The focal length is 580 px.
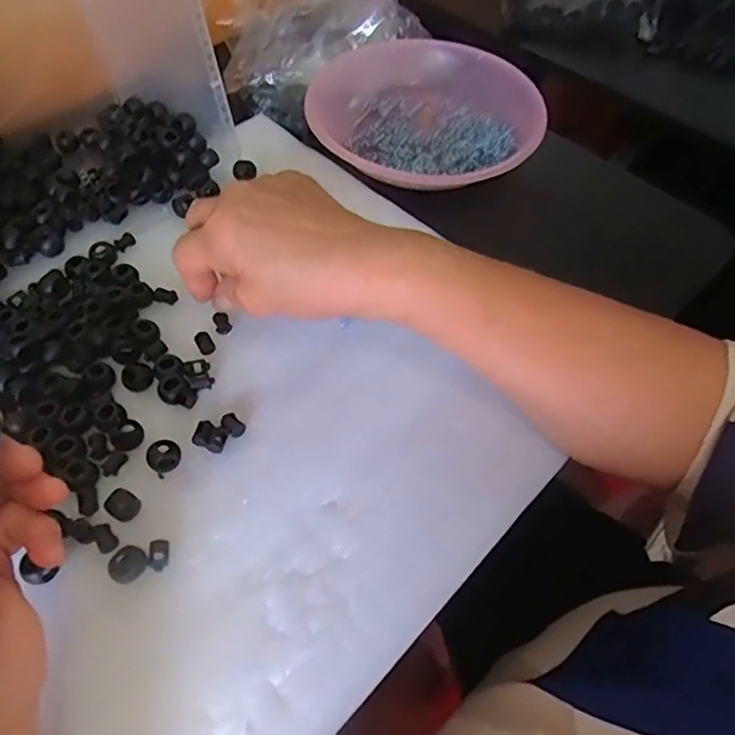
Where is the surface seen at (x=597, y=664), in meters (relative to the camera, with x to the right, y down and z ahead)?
(0.112, 0.145, 0.286)

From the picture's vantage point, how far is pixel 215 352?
1.184 ft

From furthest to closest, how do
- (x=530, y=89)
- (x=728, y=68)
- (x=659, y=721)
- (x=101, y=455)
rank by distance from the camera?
1. (x=728, y=68)
2. (x=530, y=89)
3. (x=101, y=455)
4. (x=659, y=721)

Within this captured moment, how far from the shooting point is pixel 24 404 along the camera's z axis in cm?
32.9

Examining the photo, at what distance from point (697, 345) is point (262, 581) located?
259 millimetres

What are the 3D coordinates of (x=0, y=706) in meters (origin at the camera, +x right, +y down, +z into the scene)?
(-0.126, 0.116, 0.200)

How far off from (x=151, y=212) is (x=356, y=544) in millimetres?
278

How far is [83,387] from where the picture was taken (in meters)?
0.337

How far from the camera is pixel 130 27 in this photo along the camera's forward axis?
1.645ft

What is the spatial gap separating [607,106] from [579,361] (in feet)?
1.390

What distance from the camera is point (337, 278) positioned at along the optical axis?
286mm

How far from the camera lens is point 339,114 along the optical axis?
491mm

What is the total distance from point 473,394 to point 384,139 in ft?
0.830

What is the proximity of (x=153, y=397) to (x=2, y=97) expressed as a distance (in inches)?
10.94

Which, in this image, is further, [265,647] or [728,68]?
[728,68]

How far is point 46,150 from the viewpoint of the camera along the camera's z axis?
46.7 cm

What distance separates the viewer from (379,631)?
280 mm

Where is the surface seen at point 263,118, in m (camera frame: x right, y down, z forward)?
(-0.088, -0.211, 0.496)

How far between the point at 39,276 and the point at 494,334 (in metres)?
0.301

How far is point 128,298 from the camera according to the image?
0.369 m

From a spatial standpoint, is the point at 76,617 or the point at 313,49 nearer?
the point at 76,617

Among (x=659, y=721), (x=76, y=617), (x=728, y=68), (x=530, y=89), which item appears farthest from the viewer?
(x=728, y=68)

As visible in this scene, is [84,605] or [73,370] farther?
[73,370]
